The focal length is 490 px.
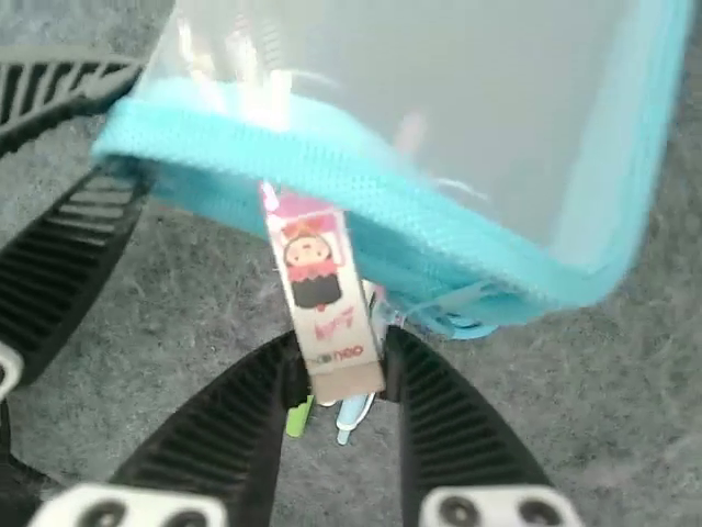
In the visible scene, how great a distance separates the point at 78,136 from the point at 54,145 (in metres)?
0.012

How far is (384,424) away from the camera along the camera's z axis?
0.848 ft

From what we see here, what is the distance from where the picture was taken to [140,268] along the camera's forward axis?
242 millimetres

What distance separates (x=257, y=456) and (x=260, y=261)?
0.528 feet

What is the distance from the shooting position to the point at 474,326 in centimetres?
24.2

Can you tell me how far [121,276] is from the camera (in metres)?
0.243

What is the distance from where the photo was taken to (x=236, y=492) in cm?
7.9

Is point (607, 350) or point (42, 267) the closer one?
point (42, 267)

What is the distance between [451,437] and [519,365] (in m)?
0.172

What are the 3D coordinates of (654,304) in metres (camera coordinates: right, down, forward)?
(0.146, 0.020, 0.248)

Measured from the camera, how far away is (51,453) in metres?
0.268

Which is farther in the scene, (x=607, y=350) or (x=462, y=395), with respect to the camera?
(x=607, y=350)

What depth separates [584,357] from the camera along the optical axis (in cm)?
25.0

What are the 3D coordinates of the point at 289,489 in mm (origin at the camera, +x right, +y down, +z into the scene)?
(-39, 122, 270)

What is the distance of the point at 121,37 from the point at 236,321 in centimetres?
13.9

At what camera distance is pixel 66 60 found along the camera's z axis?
117 millimetres

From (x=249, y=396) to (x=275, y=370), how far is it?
0.011 metres

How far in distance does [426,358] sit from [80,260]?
0.085 metres

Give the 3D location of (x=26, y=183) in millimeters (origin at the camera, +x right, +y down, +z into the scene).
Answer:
(-157, -38, 233)

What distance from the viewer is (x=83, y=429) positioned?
0.868 feet

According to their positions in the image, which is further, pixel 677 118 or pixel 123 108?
pixel 677 118
